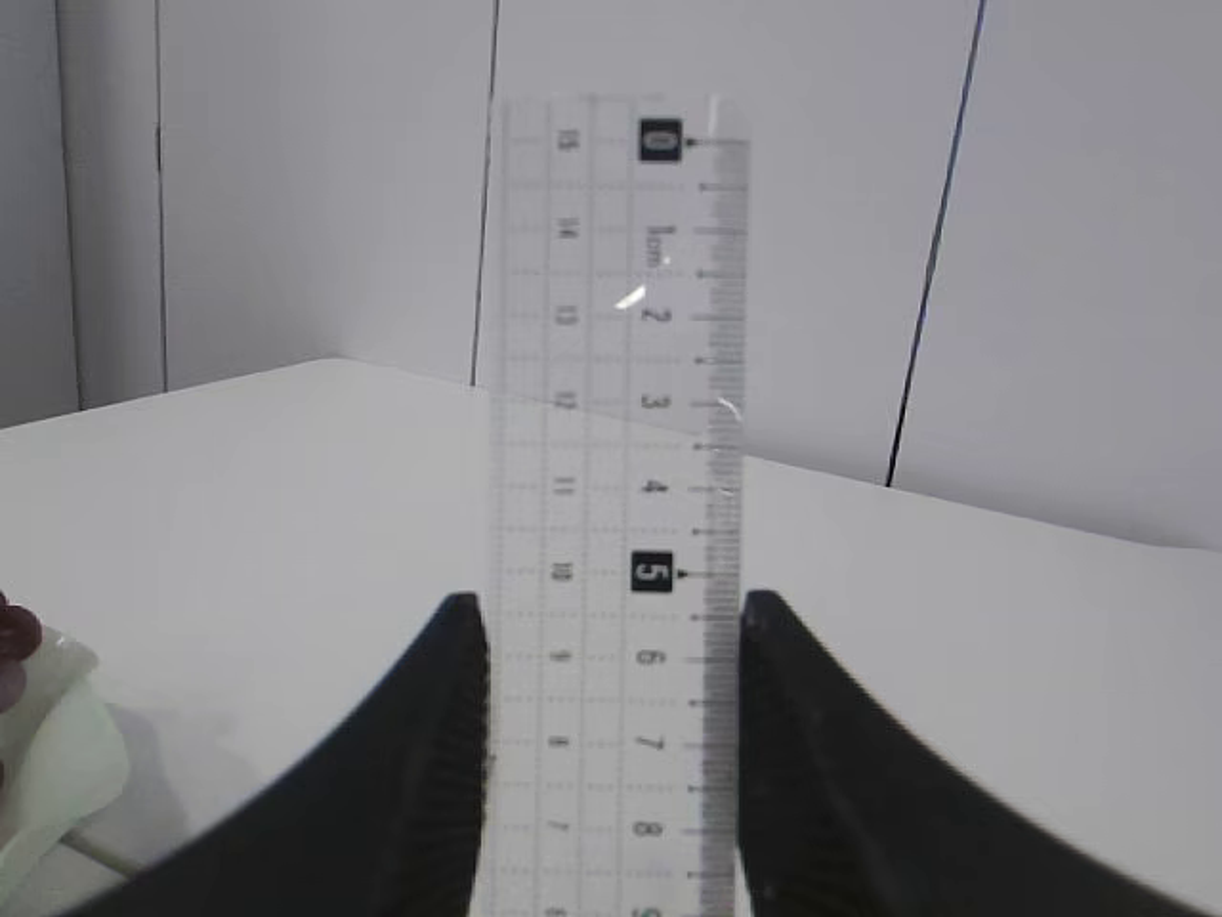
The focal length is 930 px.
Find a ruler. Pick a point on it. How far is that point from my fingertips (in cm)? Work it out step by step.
Where the fingertips would meet: pixel (605, 617), depth ≈ 12.1 cm
Ruler: pixel (617, 281), depth ≈ 11.8 cm
Forward = object depth - fingertip depth = 11.8 - 12.1 = -0.3 cm
Right of the fingertips ≈ 0.2 cm
Down from the fingertips ≈ -4.3 cm
Straight-line distance = √(forward² + right² + down²) = √((-0.3)² + 0.2² + (-4.3)²) = 4.3 cm
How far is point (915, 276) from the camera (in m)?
0.73
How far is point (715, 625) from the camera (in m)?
0.12
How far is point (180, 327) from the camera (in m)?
1.09
